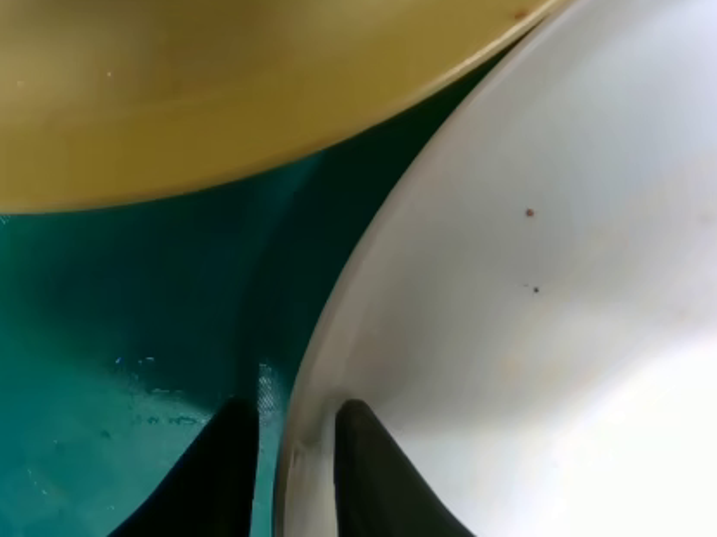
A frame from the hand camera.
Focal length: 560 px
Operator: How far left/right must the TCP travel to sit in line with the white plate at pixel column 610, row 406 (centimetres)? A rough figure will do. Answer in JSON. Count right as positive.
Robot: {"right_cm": 6}
